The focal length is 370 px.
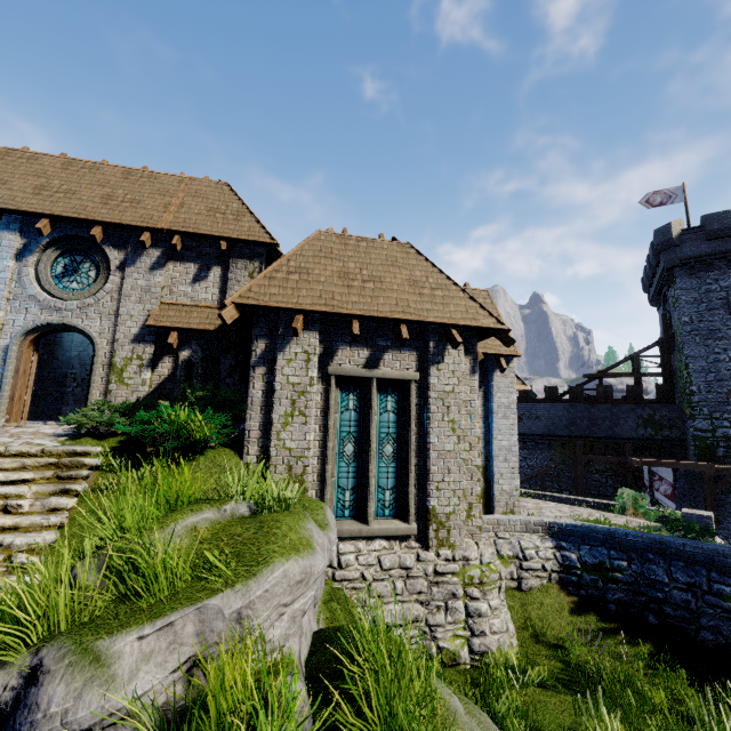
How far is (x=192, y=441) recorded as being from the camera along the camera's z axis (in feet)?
25.9

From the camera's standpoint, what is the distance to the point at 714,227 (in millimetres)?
25188

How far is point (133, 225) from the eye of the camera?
10875 mm

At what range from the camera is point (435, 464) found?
357 inches

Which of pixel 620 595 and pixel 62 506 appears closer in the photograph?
pixel 62 506

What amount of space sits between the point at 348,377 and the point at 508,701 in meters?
7.02

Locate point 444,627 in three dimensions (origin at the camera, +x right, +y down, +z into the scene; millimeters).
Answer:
(1790, 5911, 8242)

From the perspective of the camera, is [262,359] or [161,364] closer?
[262,359]

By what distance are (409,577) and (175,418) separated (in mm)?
6329

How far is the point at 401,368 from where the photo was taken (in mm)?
9469

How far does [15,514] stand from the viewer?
599 cm

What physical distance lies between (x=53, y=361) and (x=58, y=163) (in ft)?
25.2

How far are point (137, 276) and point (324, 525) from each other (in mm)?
9649

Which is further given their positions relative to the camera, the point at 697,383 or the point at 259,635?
the point at 697,383

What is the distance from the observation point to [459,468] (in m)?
9.19

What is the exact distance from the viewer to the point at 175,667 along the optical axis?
3.11m

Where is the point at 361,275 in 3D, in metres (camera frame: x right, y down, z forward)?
(-0.11, -2.46, 10.05)

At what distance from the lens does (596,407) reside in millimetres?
29516

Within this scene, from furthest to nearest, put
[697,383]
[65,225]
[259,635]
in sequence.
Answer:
[697,383]
[65,225]
[259,635]

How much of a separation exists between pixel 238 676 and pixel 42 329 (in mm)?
11516

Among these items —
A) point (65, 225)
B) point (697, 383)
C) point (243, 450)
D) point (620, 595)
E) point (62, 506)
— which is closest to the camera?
point (62, 506)

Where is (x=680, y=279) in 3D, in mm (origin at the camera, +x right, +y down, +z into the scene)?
(22909, -6278, 26609)

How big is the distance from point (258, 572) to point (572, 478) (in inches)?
1285
